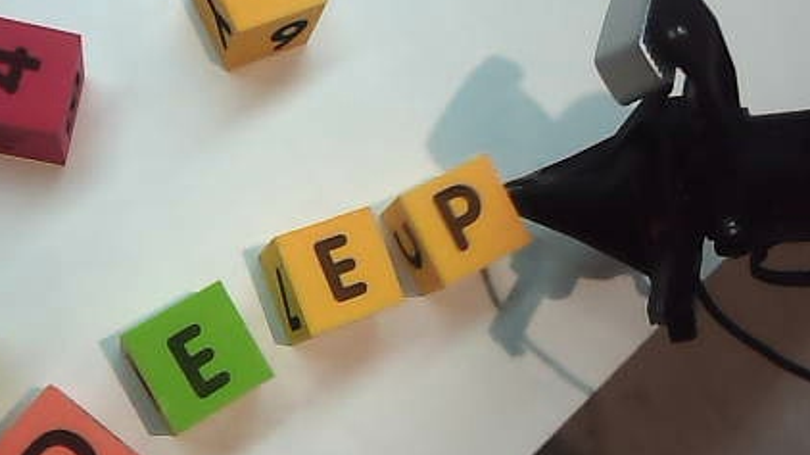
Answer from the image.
The green block at (196,358) is roughly 5.1 centimetres across.
